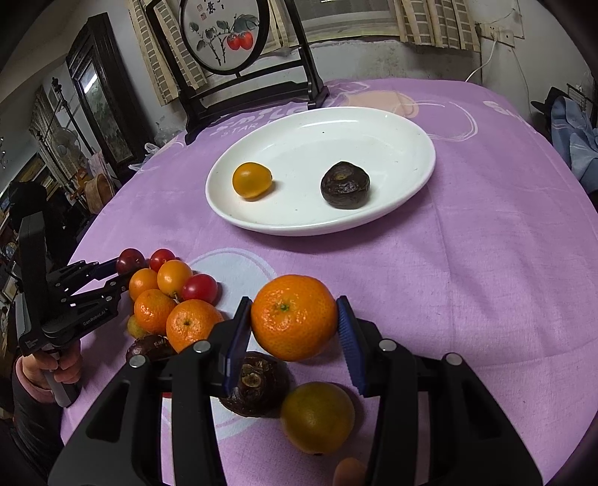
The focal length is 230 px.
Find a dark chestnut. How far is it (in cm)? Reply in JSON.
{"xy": [258, 385], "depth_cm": 11.1}
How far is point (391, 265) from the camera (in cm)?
15.7
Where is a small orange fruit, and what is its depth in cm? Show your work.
Location: (251, 180)
Endpoints: (236, 192), (267, 168)
Size in the image = sqrt((267 - 236)^2 + (192 - 168)^2) = 39 px
True size ≈ 4.0 cm
Depth = focal length * true size / size in the image = 230 * 4.0 / 39 = 23.6 cm
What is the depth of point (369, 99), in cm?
35.0
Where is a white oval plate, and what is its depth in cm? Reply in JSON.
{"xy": [374, 127], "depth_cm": 27.1}
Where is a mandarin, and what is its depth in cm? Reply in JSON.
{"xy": [293, 318], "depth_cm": 9.7}
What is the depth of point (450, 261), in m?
0.14
